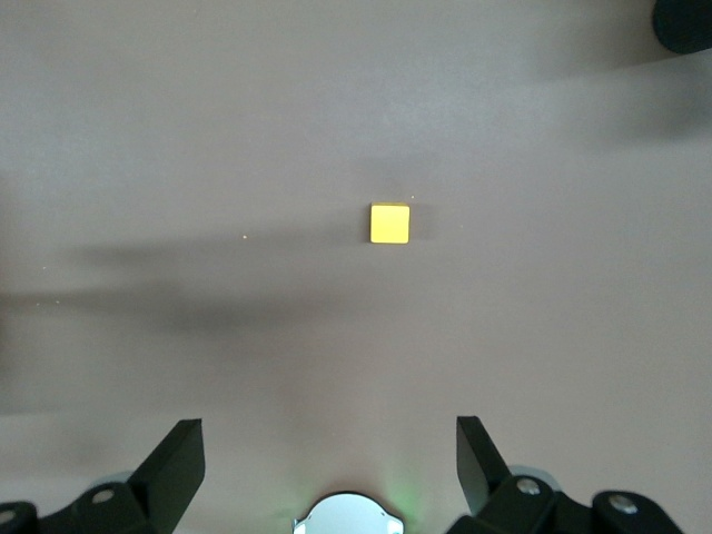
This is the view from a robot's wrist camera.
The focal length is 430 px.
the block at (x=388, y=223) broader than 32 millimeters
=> yes
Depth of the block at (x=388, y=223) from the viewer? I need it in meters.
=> 0.572 meters from the camera.
